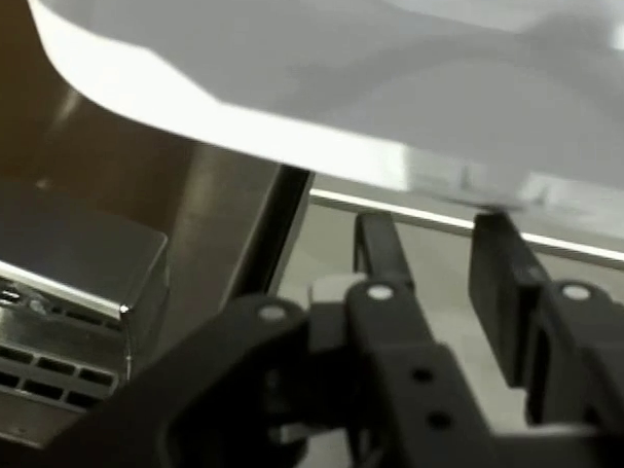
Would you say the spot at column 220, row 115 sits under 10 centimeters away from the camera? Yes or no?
no
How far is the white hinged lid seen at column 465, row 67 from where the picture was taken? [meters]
0.205 meters
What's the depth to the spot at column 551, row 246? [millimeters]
328 millimeters
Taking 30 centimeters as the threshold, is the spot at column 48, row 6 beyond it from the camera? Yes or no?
no
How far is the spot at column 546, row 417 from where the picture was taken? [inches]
5.0 inches
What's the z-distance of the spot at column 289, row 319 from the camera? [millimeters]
119 millimeters
